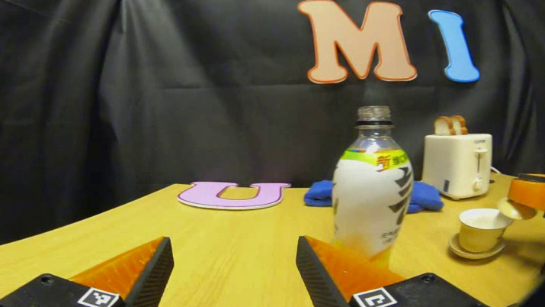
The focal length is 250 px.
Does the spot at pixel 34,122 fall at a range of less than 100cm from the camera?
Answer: yes
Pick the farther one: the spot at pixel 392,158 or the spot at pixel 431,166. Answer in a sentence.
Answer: Of the spot at pixel 392,158 and the spot at pixel 431,166, the more distant from the viewpoint is the spot at pixel 431,166.
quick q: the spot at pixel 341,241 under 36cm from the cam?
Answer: yes
